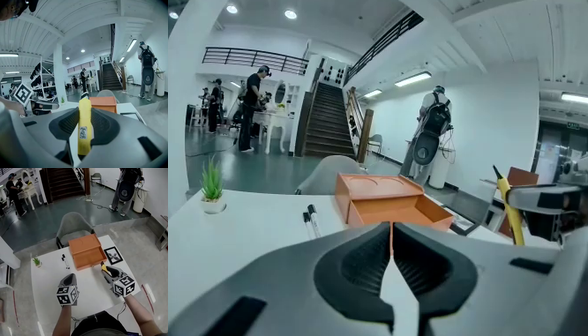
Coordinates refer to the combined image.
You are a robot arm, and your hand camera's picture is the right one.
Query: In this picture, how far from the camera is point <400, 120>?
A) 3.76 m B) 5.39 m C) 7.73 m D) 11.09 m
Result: A
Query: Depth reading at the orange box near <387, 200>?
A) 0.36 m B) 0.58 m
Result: A
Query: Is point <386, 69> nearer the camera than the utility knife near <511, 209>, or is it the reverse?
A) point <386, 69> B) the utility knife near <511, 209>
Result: B
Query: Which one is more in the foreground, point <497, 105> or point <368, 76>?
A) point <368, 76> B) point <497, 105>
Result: B
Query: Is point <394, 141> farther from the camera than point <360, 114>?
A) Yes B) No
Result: A
